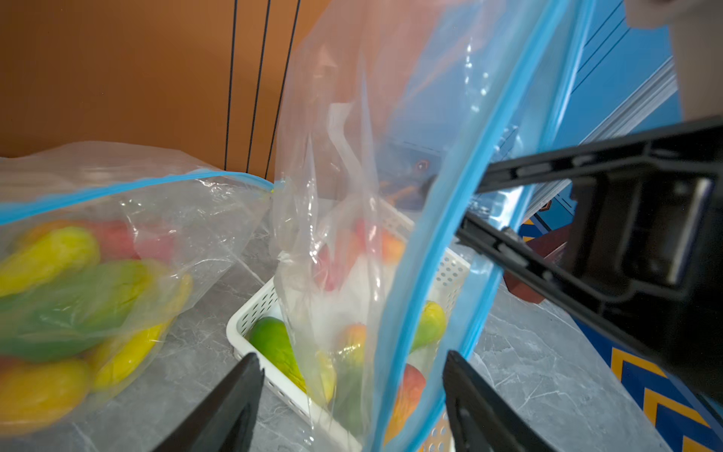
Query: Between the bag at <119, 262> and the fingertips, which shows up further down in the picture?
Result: The fingertips.
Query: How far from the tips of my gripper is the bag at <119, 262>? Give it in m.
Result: About 0.236 m.
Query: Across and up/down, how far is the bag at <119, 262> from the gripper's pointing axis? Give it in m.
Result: 0.201 m left, 0.039 m down.
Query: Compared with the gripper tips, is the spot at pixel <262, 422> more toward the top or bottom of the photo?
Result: Bottom.
